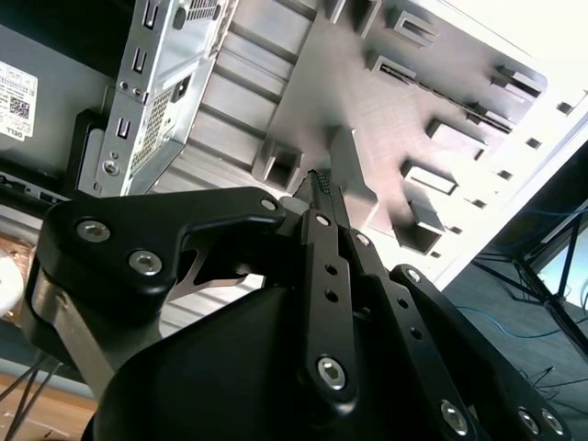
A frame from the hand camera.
pixel (528, 394) z-depth ... 8.6 centimeters
real distance pixel (96, 147) to pixel (35, 321) ... 14.1 centimeters
nearest to cam (pixel (257, 309)|pixel (538, 37)) ... Pixel (257, 309)
how much farther pixel (96, 147) is than pixel (35, 321) ... 11.6 centimeters
estimated depth of pixel (82, 327) ... 7.1 centimeters
pixel (170, 240) depth ... 8.4 centimeters
range pixel (538, 37) to pixel (82, 327) ... 39.1 centimeters
